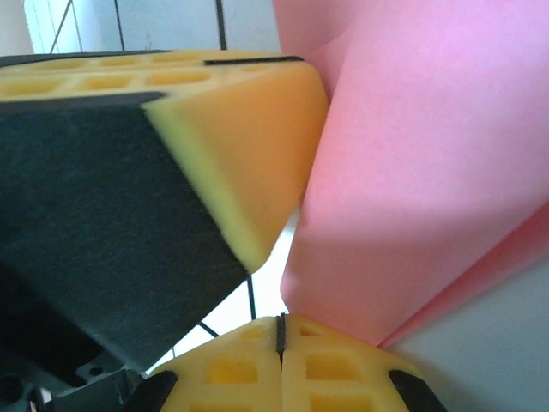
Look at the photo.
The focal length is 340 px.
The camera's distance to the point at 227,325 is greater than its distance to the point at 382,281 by 7 centimeters.
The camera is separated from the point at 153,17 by 14 centimeters.
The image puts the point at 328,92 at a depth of 7 centimeters.
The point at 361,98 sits 6 centimeters from the camera.
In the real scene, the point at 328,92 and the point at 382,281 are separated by 4 centimeters, point to point.
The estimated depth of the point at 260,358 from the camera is 7 centimeters.
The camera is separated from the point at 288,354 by 7 centimeters.
